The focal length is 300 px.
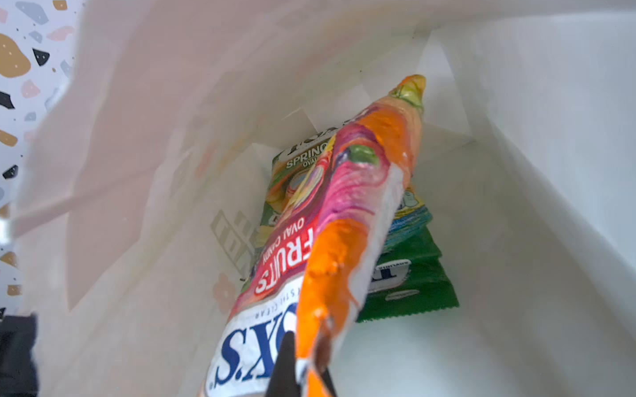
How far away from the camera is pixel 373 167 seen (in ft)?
0.34

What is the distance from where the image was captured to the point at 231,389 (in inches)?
3.72

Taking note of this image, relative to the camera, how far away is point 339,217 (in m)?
0.10

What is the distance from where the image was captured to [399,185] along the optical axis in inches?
4.21

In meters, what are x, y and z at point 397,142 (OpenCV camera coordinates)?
(0.029, -0.020, 0.111)

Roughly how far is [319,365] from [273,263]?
46 mm

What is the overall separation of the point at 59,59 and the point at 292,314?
648mm

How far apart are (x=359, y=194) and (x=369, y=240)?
1.5cm

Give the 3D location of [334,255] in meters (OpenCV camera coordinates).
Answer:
(0.004, 0.015, 0.088)

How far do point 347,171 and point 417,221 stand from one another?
0.12m

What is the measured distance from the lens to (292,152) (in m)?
0.32

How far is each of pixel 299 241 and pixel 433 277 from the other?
0.13 meters

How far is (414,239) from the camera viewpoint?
0.21 m

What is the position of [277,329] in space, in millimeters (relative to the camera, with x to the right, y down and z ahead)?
(-13, 38, 96)

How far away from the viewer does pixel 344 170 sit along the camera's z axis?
10.6 cm

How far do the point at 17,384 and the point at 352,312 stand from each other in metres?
0.40

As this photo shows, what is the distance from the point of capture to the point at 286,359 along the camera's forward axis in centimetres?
8.1

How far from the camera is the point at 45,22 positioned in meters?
0.45
